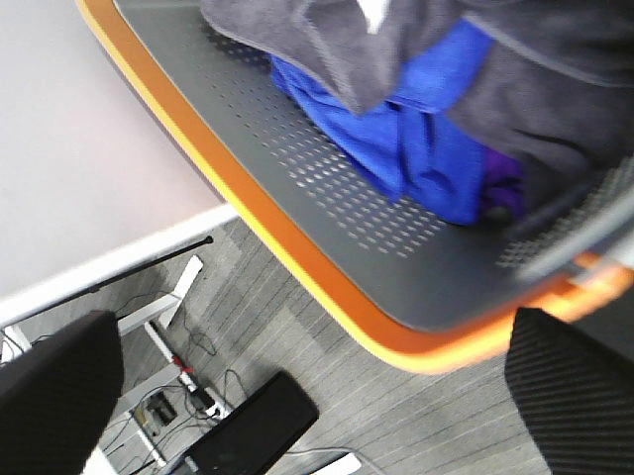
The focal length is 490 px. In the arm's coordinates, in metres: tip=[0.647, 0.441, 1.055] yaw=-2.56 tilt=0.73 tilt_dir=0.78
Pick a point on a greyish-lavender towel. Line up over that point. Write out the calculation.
Greyish-lavender towel: pixel (555, 90)
Spot straight below the gripper: (599, 118)
Gap right in the image ≈ -0.027 m
Gap up in the image ≈ 0.013 m
Image right, in the arm's axes = (cos(yaw), sin(yaw)) = (cos(-2.56), sin(-2.56)) = (-0.836, -0.549)
Image up, in the arm's axes = (-sin(yaw), cos(yaw)) = (0.549, -0.836)
Move = gap right · image right + gap up · image up = -0.027 · (-0.836, -0.549) + 0.013 · (0.549, -0.836) = (0.030, 0.004) m
New position = tip + move = (0.647, 0.441) + (0.030, 0.004) = (0.677, 0.445) m
Length of the move = √(0.030² + 0.004²) = 0.030 m
Lined up to begin with (within 0.02 m)? 0.030 ≥ 0.02, so no
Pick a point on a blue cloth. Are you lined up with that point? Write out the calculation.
Blue cloth: pixel (415, 140)
Spot straight below the gripper: (599, 118)
Gap right in the image ≈ -0.115 m
Gap up in the image ≈ -0.039 m
Image right, in the arm's axes = (cos(yaw), sin(yaw)) = (cos(-2.56), sin(-2.56)) = (-0.836, -0.549)
Image up, in the arm's axes = (-sin(yaw), cos(yaw)) = (0.549, -0.836)
Move = gap right · image right + gap up · image up = -0.115 · (-0.836, -0.549) + (-0.039) · (0.549, -0.836) = (0.075, 0.096) m
New position = tip + move = (0.647, 0.441) + (0.075, 0.096) = (0.722, 0.537) m
Length of the move = √(0.075² + 0.096²) = 0.122 m
Lined up (within 0.02 m)? 0.122 ≥ 0.02, so no
